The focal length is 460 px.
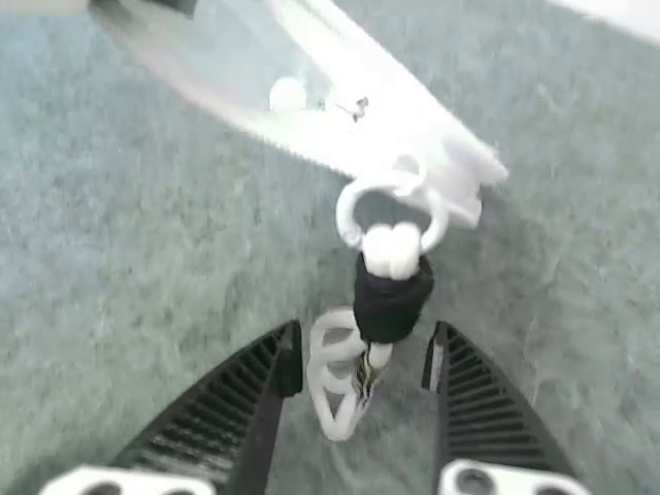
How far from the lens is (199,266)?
257mm

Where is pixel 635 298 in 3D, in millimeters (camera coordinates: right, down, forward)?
(150, 26, 237)

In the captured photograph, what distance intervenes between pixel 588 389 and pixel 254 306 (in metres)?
0.17

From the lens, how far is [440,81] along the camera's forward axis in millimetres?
326

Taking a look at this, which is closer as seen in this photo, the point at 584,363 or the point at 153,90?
the point at 584,363

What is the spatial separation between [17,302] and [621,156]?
1.173 feet

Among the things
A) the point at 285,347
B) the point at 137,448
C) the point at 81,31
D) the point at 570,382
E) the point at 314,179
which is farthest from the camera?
the point at 81,31

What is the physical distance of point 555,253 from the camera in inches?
9.90

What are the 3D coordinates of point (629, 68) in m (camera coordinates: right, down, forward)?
(0.202, -0.125, 0.323)

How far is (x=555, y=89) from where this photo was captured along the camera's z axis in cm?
31.4

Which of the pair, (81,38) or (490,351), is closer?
(490,351)

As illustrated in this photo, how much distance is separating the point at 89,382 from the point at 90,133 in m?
0.17

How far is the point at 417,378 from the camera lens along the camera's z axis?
0.724 feet

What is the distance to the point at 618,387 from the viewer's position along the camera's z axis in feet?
0.70

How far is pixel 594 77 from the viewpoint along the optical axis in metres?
0.32

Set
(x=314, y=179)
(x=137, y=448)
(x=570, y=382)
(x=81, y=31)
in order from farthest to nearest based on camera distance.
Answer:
(x=81, y=31) → (x=314, y=179) → (x=570, y=382) → (x=137, y=448)

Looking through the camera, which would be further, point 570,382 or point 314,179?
point 314,179

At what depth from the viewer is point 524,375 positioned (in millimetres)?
219

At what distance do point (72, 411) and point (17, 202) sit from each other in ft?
0.48

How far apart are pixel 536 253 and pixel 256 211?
0.522ft

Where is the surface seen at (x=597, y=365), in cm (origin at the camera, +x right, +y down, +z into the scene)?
(12.2, 5.5, 22.0)

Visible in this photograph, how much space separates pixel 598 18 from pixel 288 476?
380 mm

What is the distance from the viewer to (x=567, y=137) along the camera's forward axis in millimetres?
292
